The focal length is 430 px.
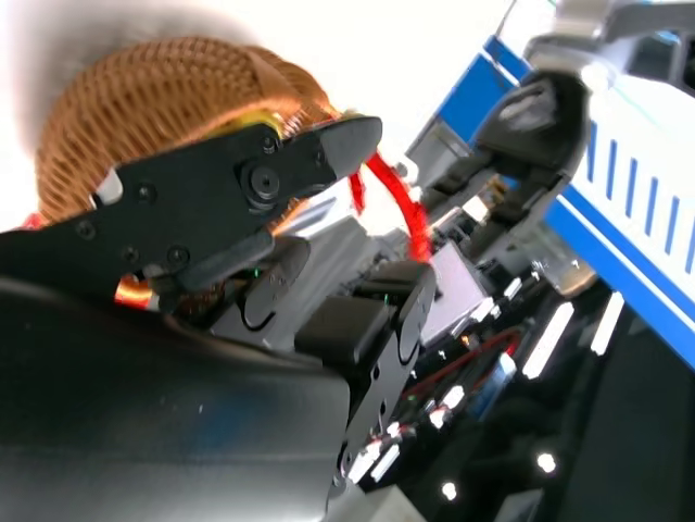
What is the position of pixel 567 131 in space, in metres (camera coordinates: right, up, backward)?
(0.164, 0.101, -0.322)

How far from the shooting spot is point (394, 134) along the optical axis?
67.9 centimetres

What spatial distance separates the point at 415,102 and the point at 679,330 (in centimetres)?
110.3

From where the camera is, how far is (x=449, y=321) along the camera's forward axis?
192.6 centimetres

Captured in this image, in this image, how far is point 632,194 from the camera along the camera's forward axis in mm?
1157

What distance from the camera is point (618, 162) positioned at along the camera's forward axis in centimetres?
114.7

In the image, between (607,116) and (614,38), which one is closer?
(614,38)

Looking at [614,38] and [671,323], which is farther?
[671,323]

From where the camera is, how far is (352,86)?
0.462 meters

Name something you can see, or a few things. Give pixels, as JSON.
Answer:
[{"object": "basket", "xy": [164, 91]}]

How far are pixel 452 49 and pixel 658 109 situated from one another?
0.771m

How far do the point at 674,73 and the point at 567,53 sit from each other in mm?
74

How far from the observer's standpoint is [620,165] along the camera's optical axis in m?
1.146

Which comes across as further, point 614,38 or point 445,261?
point 445,261

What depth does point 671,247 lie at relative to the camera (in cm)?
114.2

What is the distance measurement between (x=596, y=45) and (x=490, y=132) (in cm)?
9.6

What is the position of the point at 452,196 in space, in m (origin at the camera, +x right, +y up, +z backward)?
(0.086, 0.057, -0.364)

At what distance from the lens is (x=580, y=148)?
320 mm
